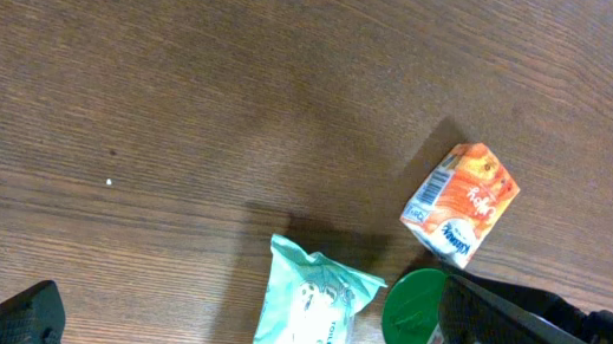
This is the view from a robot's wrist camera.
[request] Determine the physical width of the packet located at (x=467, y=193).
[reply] 5.6cm.
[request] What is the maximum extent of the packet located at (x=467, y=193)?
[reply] 8.1cm.
